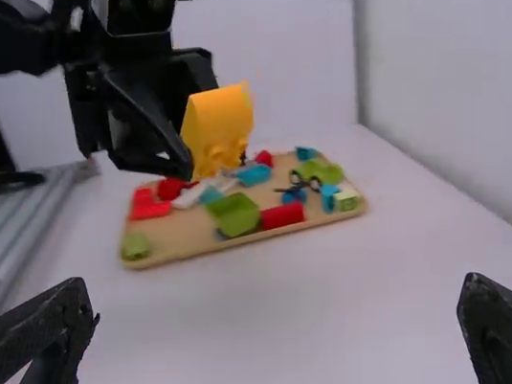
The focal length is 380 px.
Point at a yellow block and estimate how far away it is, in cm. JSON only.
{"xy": [217, 123], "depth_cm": 18.8}
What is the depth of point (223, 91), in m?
0.192
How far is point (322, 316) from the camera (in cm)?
40.9
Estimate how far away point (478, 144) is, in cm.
57.5
